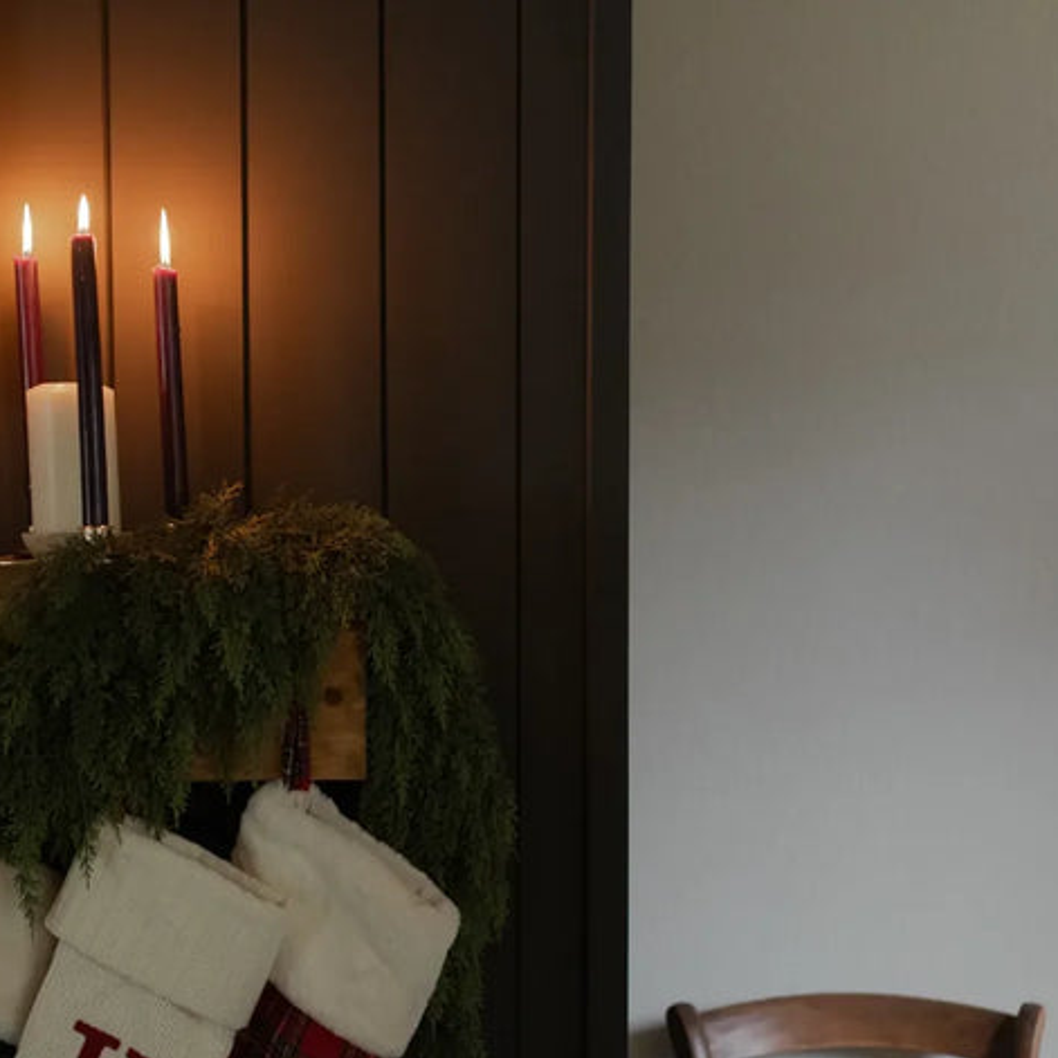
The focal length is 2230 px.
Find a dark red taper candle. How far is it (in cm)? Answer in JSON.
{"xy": [88, 376], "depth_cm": 188.5}
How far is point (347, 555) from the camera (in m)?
1.86
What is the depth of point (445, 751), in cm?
192.0
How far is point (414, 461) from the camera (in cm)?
203.7
